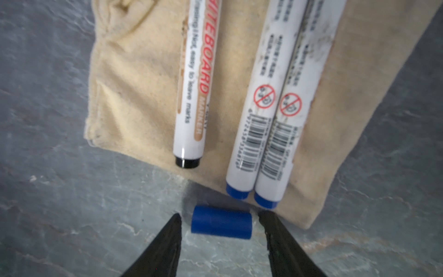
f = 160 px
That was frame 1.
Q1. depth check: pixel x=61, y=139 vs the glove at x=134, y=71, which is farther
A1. pixel x=61, y=139

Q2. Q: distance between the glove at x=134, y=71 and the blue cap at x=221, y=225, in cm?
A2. 8.9cm

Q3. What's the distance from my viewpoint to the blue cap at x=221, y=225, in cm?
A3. 8.8cm

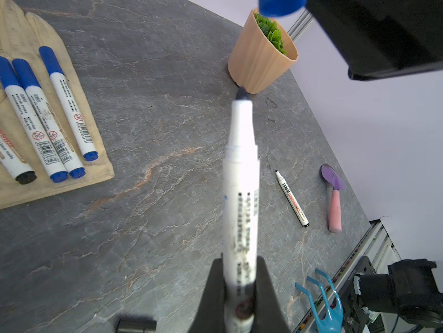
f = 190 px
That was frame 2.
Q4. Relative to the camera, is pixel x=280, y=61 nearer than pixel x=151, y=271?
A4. no

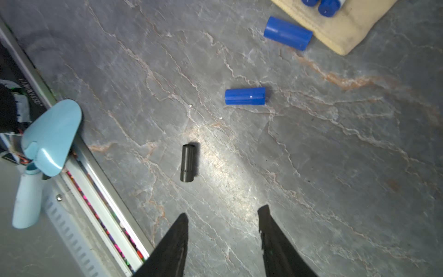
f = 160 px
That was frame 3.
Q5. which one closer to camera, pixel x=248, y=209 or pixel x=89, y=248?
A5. pixel x=248, y=209

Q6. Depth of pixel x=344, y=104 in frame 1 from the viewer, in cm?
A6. 7.4cm

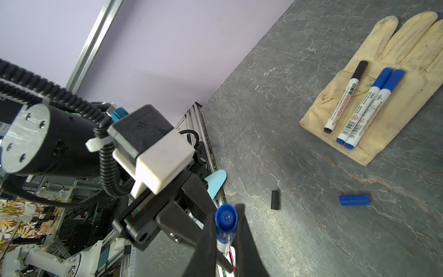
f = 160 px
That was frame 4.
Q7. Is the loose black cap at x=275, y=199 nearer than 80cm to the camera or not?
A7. yes

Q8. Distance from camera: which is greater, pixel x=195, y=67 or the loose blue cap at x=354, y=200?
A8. pixel x=195, y=67

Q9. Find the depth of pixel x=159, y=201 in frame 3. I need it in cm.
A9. 18.3cm

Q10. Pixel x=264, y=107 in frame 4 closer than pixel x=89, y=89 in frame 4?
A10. yes

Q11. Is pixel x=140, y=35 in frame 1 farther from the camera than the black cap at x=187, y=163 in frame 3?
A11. no

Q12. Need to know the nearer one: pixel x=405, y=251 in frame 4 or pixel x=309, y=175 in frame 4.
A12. pixel x=405, y=251 in frame 4

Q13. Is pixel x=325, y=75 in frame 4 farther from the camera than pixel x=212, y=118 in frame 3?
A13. yes

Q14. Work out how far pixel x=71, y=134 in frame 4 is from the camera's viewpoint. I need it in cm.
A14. 14.3cm

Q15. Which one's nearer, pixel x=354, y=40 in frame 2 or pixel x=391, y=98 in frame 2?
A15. pixel x=354, y=40 in frame 2

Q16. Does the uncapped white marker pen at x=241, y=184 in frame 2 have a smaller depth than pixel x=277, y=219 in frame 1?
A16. yes

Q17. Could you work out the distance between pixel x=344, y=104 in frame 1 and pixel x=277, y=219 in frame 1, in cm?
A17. 6.3cm

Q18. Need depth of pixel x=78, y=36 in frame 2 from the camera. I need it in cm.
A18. 28.7cm

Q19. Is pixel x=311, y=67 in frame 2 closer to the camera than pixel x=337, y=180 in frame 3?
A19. no

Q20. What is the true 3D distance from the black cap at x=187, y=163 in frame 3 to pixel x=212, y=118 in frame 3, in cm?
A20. 4.8cm

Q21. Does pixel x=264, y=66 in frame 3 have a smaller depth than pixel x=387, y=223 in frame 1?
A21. no

